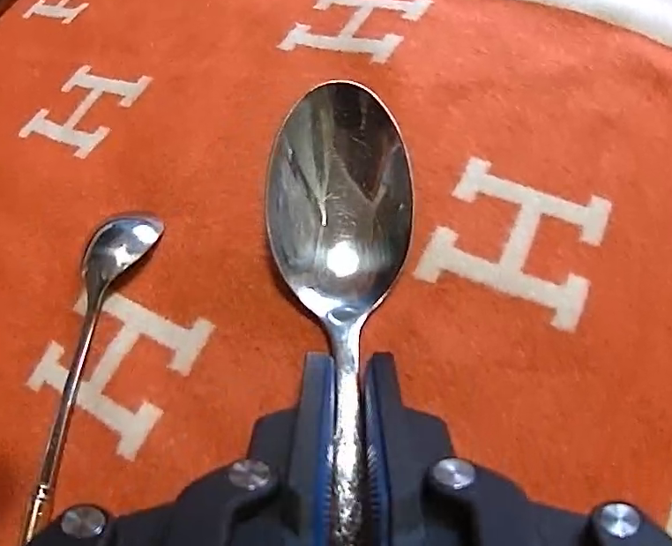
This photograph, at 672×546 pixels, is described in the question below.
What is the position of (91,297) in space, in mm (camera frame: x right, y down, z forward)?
(-74, 9, 152)

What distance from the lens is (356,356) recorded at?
131mm

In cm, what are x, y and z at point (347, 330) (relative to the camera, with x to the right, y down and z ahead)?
(0.3, 1.4, 13.5)

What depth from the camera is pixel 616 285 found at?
0.13 metres

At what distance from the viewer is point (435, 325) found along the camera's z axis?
136 mm

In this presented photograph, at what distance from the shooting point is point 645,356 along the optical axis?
12.3cm

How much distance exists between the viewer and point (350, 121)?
141mm

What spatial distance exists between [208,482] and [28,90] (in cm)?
21.4

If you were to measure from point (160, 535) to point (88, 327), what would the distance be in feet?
0.32

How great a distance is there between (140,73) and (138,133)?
0.04 meters

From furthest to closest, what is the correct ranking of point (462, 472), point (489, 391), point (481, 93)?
1. point (481, 93)
2. point (489, 391)
3. point (462, 472)

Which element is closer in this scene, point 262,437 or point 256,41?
point 262,437

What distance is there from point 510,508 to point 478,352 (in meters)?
0.06

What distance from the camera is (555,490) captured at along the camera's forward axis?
0.11 meters

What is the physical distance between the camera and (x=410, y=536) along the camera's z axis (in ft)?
0.23

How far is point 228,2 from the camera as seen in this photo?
21.3cm

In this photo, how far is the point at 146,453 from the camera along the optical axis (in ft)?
0.43

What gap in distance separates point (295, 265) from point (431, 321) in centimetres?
3.8

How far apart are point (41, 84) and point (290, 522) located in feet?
0.73

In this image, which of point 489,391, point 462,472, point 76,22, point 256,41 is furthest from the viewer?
point 76,22

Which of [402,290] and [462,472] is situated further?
[402,290]

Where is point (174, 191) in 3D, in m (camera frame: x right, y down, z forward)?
(-0.053, -0.026, 0.169)

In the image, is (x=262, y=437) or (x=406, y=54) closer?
(x=262, y=437)
